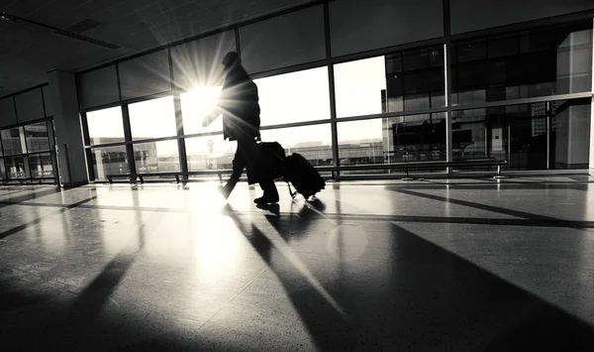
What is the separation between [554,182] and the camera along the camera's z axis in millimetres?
4711

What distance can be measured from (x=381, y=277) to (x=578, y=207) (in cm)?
282

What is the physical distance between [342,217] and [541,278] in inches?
74.6

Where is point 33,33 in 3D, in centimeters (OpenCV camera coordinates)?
(-653, -353, 717)

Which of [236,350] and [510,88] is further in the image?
[510,88]

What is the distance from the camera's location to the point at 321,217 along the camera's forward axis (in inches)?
133

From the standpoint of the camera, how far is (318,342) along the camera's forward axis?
3.95 feet

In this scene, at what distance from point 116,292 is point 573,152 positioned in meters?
9.44

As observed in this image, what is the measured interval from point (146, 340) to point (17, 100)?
54.4ft

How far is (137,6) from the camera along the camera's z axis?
6.26 meters

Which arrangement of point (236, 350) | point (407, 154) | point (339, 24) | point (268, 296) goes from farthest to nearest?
point (407, 154) > point (339, 24) > point (268, 296) > point (236, 350)

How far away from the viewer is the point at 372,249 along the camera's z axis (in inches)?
88.7

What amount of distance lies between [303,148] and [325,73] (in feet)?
6.20

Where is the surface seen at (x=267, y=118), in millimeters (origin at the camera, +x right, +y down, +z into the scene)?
(-786, -1545, 7801)

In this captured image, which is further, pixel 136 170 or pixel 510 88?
pixel 510 88

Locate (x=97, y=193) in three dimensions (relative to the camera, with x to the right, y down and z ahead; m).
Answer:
(-5.18, 0.46, 7.52)

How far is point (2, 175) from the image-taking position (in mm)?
14633

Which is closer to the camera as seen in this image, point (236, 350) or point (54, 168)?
point (236, 350)

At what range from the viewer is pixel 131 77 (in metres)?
9.50

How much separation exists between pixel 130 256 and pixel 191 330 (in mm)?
1467

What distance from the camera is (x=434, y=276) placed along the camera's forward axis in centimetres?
173

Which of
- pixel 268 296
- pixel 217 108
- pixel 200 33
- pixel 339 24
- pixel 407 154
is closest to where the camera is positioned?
pixel 268 296

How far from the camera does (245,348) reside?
121 centimetres
